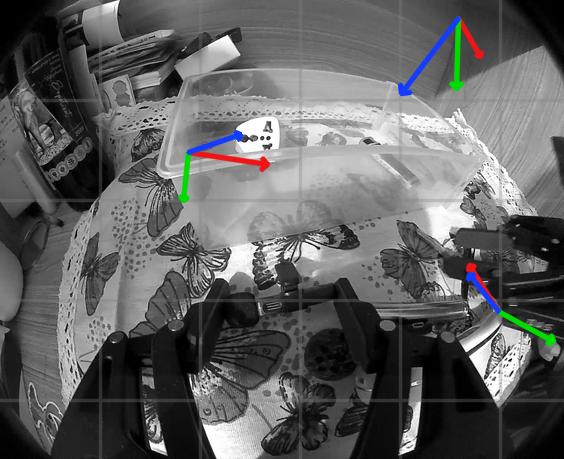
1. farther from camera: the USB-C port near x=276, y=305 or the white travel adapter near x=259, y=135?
the white travel adapter
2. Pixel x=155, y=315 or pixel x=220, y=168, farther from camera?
pixel x=155, y=315
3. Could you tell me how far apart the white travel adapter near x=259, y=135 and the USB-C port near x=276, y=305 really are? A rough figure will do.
13 cm
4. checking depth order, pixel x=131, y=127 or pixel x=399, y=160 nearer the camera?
pixel x=399, y=160
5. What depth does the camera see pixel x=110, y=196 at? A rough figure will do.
15 cm
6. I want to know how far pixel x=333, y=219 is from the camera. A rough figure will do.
15 cm
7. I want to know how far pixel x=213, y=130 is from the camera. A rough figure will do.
22 cm
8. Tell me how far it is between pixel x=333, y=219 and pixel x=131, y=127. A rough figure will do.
23 cm
